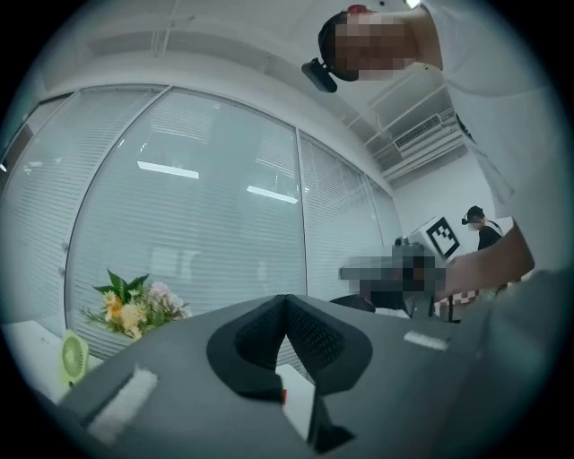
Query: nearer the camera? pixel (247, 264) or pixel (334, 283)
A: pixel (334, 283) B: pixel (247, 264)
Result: B
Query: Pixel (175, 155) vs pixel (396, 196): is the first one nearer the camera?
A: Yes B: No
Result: A
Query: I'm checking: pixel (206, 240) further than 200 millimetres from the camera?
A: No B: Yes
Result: B
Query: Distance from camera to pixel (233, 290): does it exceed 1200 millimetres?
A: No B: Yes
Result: A
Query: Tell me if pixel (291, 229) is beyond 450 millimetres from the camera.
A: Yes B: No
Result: A
